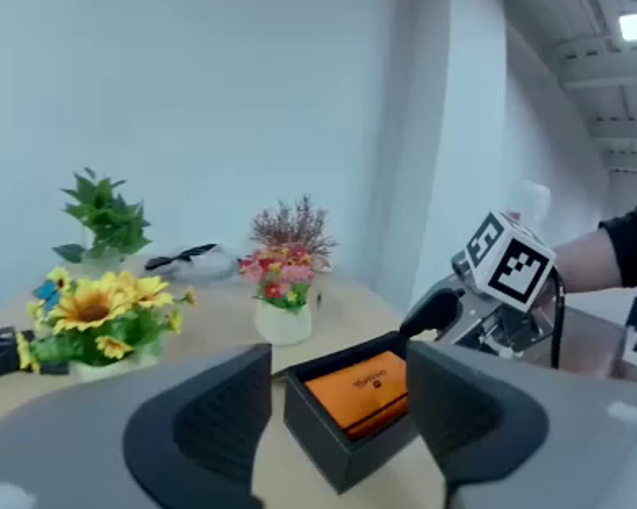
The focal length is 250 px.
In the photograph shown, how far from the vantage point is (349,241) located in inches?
44.84

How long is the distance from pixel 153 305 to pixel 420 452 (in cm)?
38.4

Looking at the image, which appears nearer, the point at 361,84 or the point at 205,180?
the point at 205,180

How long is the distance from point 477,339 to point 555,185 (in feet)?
9.603

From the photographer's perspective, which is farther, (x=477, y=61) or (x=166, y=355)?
(x=477, y=61)

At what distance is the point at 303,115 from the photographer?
88.6cm

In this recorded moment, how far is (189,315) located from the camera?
1.705 feet

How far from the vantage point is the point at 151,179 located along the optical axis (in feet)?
2.379

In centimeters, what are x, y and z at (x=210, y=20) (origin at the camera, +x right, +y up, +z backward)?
(-41.4, 82.6, -63.5)

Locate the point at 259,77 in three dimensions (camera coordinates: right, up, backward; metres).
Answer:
(-0.231, 0.648, -0.777)

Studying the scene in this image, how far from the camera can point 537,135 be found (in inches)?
62.95

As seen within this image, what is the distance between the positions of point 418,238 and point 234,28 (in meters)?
1.133

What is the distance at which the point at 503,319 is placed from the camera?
0.210 meters

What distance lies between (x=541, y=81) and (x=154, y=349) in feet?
10.764

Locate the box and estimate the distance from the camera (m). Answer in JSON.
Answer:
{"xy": [333, 444], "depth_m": 0.209}

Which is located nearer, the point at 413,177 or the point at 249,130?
the point at 249,130

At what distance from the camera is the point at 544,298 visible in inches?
8.12

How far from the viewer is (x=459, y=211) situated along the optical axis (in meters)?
1.053
